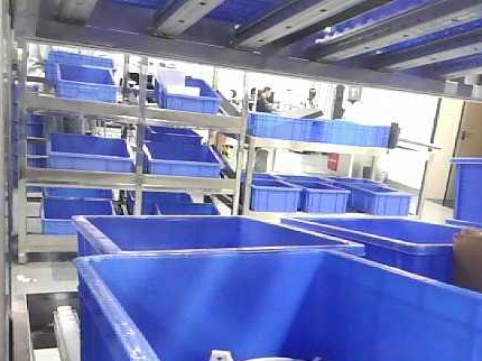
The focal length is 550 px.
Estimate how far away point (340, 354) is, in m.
0.70
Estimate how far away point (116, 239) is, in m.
1.04
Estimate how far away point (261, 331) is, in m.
0.72
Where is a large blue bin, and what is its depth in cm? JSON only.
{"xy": [181, 235], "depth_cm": 107.8}
